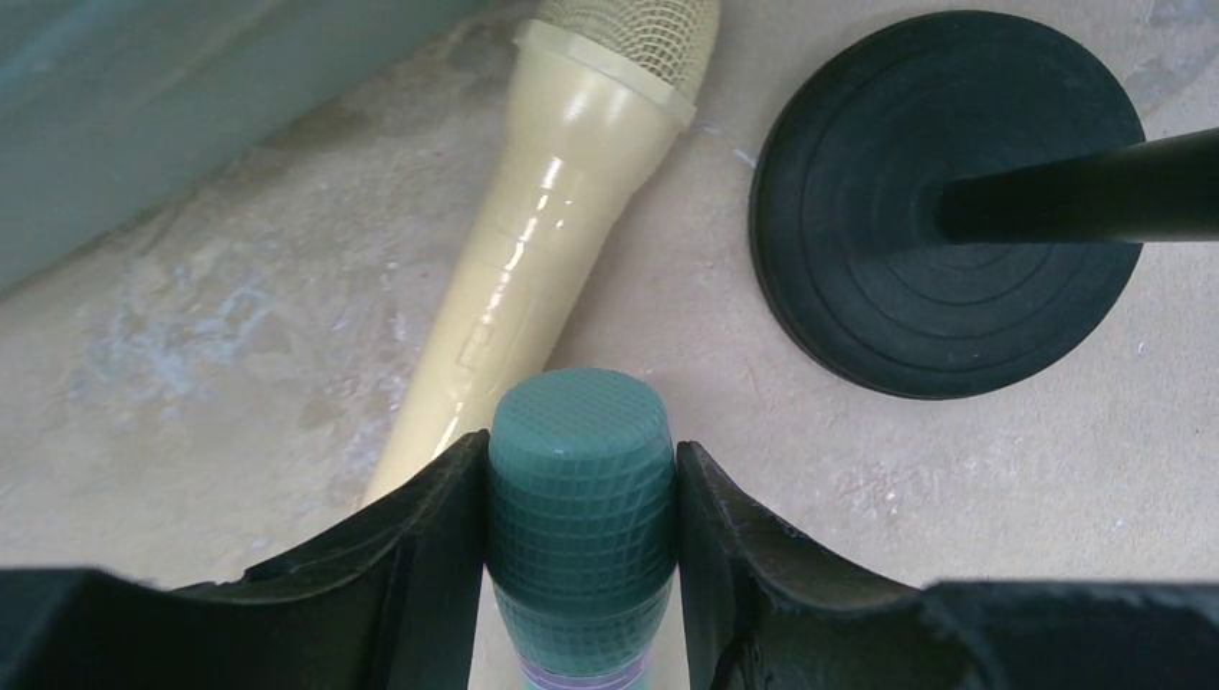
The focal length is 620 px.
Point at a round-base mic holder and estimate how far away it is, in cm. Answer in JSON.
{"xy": [962, 194], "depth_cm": 15.6}
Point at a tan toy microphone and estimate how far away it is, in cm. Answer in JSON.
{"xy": [615, 53], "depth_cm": 13.9}
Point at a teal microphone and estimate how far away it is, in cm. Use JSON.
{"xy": [581, 535], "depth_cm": 12.0}
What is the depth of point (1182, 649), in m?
0.031
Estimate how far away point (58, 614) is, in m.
0.034
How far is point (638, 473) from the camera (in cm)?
12.2
